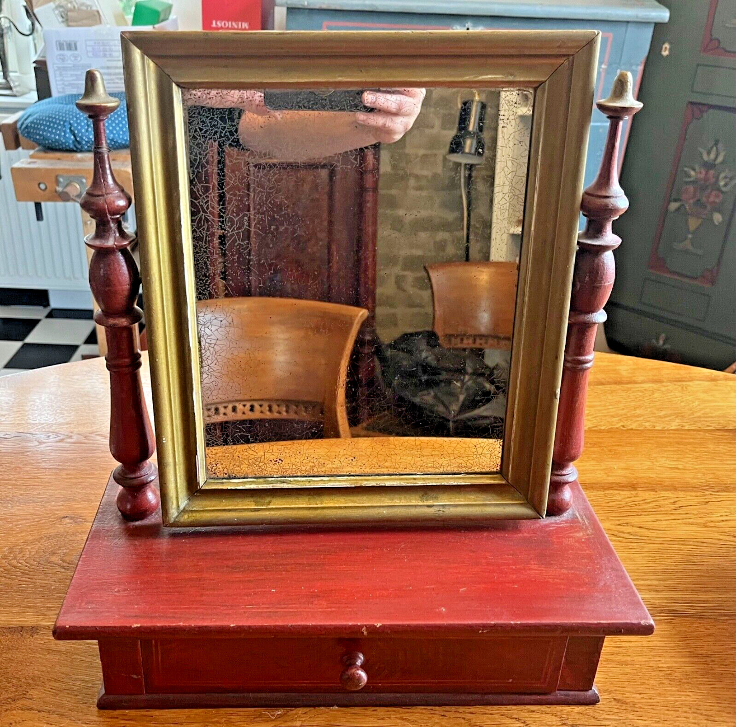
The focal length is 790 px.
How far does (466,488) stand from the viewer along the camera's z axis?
2.72 feet

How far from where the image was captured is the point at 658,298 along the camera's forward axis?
9.09 ft

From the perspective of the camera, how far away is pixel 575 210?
0.71 meters

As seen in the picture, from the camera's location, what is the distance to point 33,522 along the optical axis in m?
0.97

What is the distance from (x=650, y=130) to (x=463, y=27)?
2.56 feet

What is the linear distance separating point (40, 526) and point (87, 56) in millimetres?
1824

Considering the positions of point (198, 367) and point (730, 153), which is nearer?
point (198, 367)

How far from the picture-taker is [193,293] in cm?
73

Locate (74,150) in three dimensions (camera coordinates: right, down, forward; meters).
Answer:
(-0.82, -0.59, 2.19)

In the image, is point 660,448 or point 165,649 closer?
point 165,649

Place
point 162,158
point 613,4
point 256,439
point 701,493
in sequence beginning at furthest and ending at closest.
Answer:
point 613,4 > point 701,493 > point 256,439 > point 162,158

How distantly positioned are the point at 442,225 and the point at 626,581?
15.9 inches

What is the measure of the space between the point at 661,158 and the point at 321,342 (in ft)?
7.40

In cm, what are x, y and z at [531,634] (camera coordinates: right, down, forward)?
(15, 25, 74)

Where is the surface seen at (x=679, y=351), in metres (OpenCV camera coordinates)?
(1.09, -0.04, 2.77)

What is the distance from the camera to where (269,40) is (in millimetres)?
639

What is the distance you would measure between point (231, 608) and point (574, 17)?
220 centimetres

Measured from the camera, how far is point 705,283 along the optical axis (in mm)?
2627

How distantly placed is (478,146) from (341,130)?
4.9 inches

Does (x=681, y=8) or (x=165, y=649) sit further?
(x=681, y=8)

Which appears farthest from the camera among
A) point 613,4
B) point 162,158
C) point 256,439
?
point 613,4

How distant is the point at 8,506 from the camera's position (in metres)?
1.00

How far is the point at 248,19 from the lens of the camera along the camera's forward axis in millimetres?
2410
